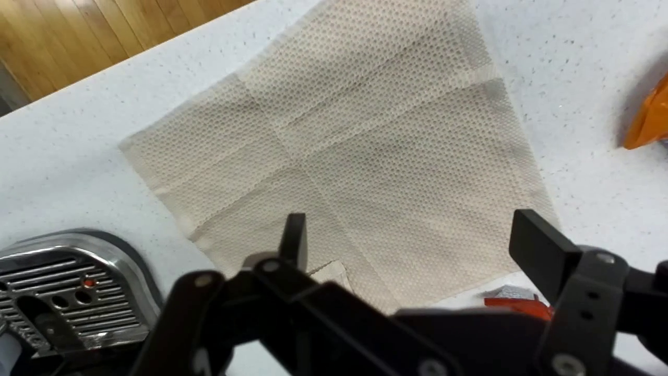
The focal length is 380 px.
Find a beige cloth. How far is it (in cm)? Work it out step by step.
Pixel: (358, 132)
Endpoints: (188, 236), (507, 98)
Size in pixels = √((507 - 188)² + (236 - 98)²) = 348 px
Actual size ≈ 34.6 cm
Depth = focal length · actual size / size in pixels = 380 · 34.6 / 348 = 37.8 cm
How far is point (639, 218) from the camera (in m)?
0.378
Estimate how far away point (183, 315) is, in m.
0.091
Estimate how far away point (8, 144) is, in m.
0.386
